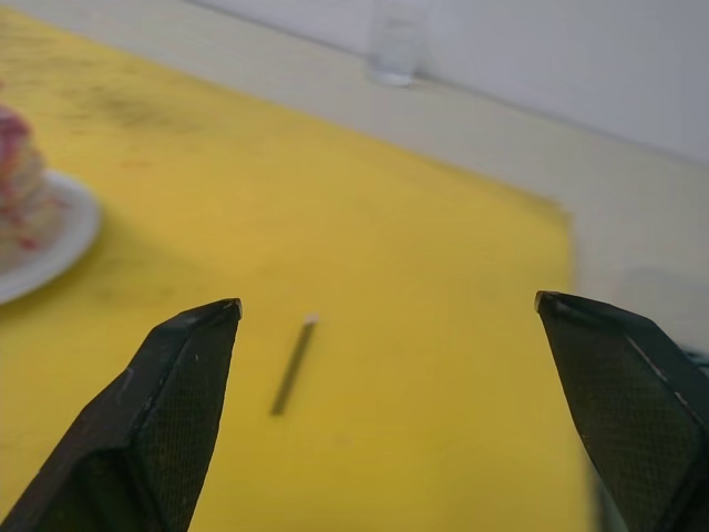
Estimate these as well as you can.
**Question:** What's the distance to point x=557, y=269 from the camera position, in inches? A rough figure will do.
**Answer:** 12 in

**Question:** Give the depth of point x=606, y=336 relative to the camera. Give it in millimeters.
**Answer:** 77 mm

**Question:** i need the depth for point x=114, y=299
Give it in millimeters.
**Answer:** 213 mm

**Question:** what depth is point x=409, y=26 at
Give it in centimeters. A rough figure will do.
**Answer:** 52 cm

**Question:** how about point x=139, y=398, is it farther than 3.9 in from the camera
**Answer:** no

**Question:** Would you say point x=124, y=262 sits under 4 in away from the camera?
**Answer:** no

